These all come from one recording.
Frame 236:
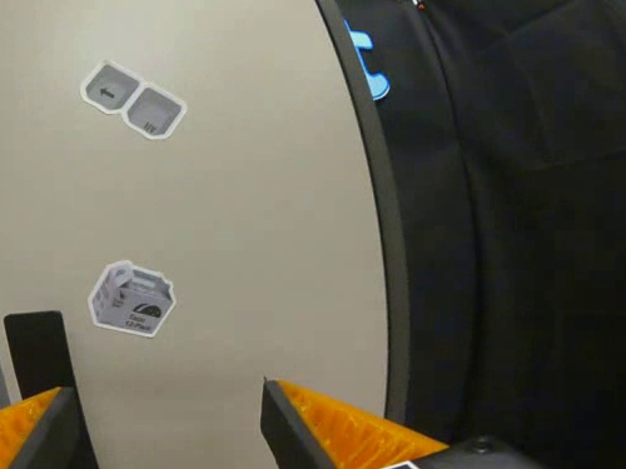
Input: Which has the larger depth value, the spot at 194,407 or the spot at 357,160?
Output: spot at 357,160
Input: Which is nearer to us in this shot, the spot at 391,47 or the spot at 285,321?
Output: spot at 285,321
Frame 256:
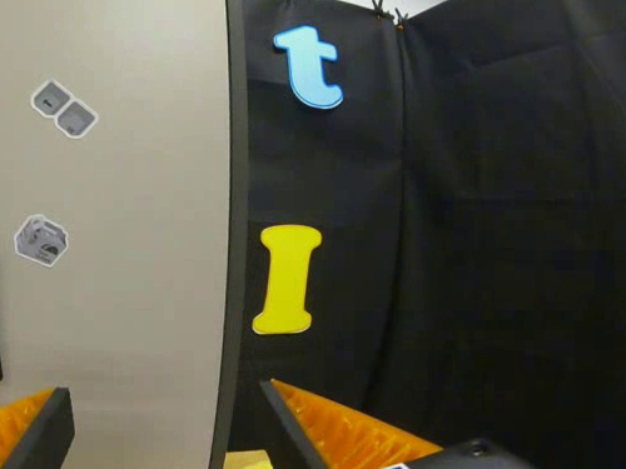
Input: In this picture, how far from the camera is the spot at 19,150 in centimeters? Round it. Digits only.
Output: 27
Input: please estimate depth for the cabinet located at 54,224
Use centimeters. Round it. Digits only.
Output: 29
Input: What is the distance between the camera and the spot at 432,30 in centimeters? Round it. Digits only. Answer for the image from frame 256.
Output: 106
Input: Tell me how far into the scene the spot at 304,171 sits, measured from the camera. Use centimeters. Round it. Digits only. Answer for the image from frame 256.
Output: 102
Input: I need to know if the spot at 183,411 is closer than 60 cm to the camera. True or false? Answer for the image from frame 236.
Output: true
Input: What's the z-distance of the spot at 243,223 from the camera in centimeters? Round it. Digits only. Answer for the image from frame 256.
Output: 36
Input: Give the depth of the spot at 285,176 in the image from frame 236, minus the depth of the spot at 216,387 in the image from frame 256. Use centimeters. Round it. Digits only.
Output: -11
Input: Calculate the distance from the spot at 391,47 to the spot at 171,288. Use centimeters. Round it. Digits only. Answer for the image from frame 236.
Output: 105
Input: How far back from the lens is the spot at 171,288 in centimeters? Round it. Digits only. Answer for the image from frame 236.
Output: 23
